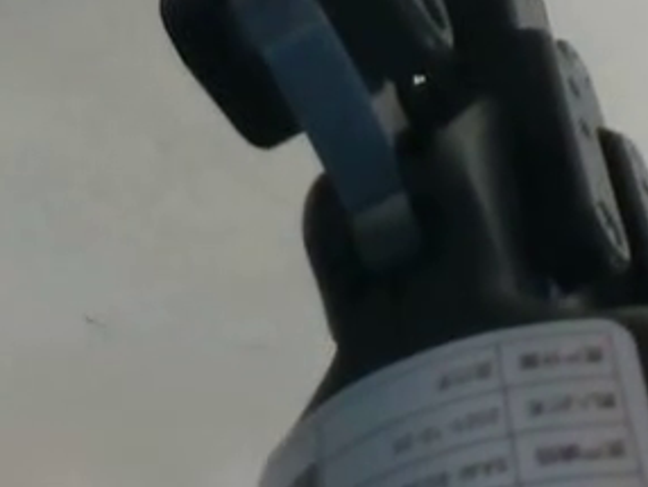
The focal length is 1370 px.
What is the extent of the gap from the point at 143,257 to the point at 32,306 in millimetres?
37

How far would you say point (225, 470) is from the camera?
22.41 inches

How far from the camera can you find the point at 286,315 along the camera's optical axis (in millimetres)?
474

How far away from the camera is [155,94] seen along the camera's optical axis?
345mm

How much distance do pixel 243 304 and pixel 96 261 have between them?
0.07 metres

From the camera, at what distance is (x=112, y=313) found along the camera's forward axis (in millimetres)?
431

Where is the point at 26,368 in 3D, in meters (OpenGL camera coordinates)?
(-0.096, -0.040, -0.440)

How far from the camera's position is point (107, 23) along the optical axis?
31.6 centimetres

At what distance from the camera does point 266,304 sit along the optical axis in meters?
0.46

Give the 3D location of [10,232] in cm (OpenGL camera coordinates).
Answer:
(-8.6, 0.3, -37.4)

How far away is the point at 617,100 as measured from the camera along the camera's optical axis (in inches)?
16.88

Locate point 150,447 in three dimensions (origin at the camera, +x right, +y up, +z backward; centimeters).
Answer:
(-6.6, -7.7, -52.5)

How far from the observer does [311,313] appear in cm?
47.8

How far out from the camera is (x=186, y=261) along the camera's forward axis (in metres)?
0.42

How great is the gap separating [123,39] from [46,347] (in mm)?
143
